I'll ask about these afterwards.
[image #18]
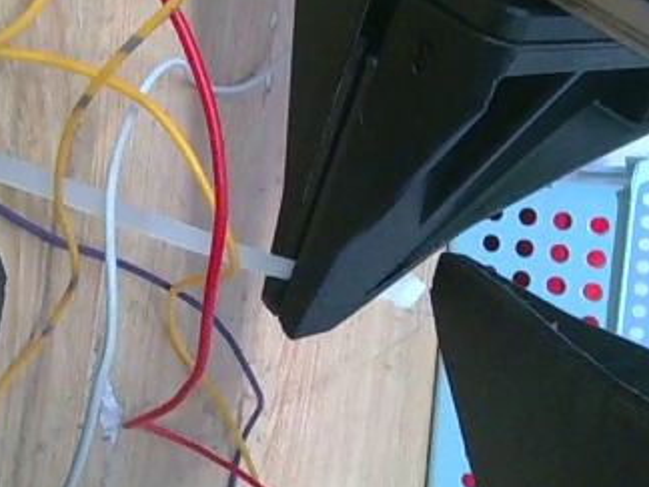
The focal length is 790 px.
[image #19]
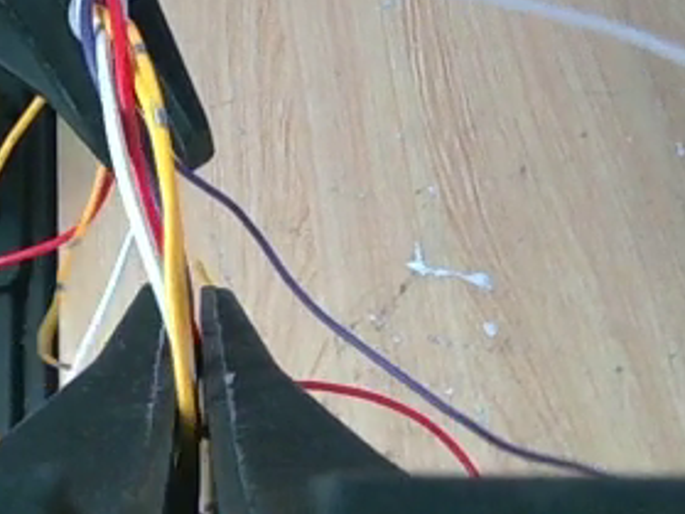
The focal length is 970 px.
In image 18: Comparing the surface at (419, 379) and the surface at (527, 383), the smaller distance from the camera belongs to the surface at (527, 383).
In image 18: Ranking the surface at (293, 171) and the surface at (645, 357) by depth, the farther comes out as the surface at (293, 171).
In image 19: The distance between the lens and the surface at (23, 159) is 519 mm.
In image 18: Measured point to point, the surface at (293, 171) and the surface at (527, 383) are 71 mm apart.
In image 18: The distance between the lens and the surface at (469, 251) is 396 mm.
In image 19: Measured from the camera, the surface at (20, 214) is 502 mm away.
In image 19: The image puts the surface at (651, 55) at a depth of 491 mm.
